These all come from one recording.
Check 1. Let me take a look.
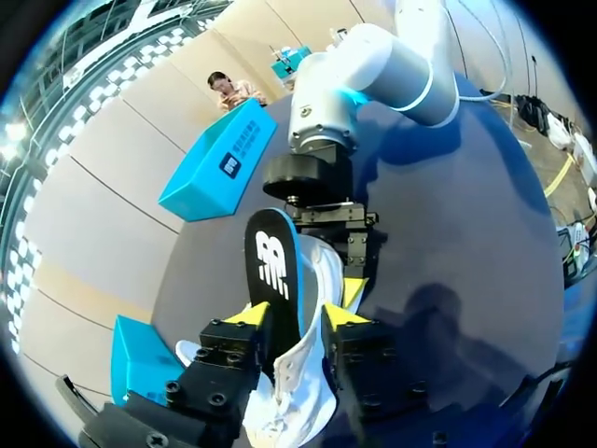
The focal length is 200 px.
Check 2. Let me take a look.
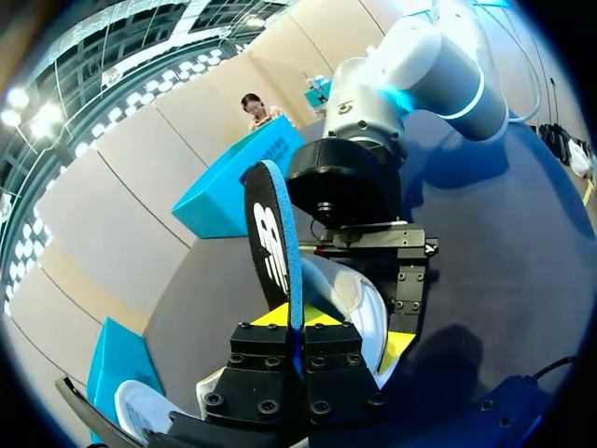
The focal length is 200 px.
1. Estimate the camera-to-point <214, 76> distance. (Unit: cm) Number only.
178.0
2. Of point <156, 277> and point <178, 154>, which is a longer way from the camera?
point <178, 154>
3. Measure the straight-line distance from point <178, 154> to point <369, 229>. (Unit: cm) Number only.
207.6
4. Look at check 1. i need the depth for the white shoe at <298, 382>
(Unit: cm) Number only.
12.2
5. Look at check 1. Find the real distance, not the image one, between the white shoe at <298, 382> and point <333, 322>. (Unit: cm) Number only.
8.5
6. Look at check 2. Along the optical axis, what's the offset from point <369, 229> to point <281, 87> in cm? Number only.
197.2
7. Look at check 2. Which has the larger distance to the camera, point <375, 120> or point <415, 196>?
point <415, 196>
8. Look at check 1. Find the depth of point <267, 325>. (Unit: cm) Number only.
10.5
